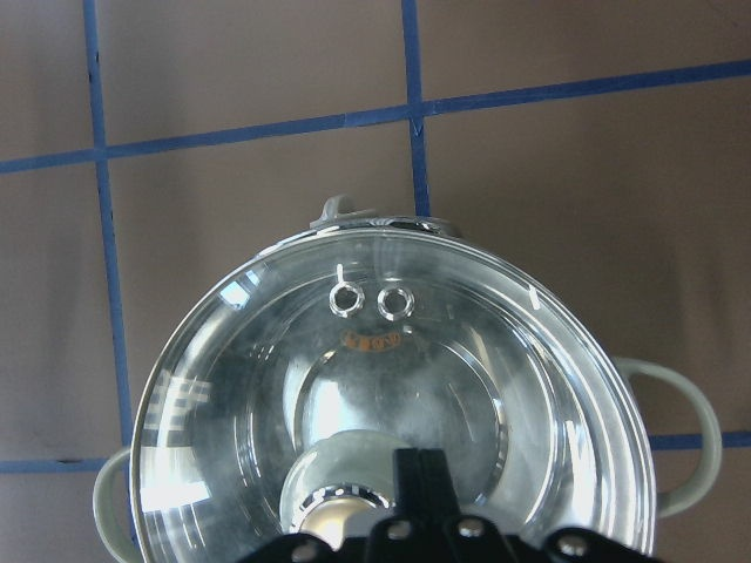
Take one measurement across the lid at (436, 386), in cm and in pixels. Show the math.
True size ~ 21.6 cm
Opposite edges: (144, 394), (622, 382)
Apparent size = sqrt((622 - 144)**2 + (394 - 382)**2) = 478 px
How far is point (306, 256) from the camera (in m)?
0.26
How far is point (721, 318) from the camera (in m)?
0.35
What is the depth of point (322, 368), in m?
0.30
